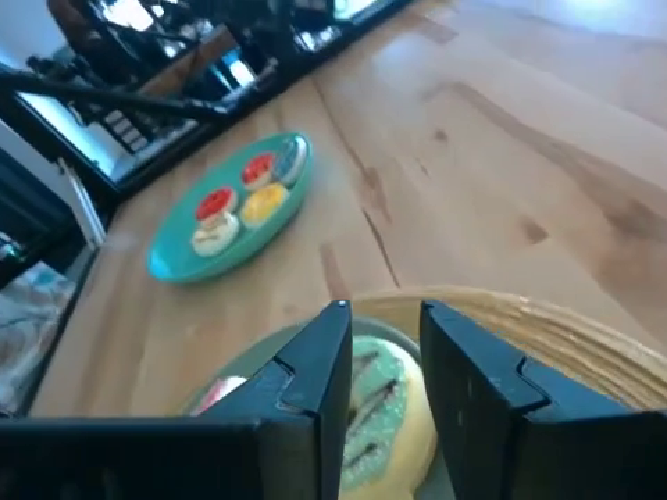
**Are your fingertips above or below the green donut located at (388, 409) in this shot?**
above

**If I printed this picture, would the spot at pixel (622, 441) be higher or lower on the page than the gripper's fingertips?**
lower

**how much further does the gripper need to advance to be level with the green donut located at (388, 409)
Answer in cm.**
approx. 5.3 cm

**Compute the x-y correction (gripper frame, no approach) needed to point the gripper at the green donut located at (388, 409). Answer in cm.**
right 0.5 cm, down 6.9 cm

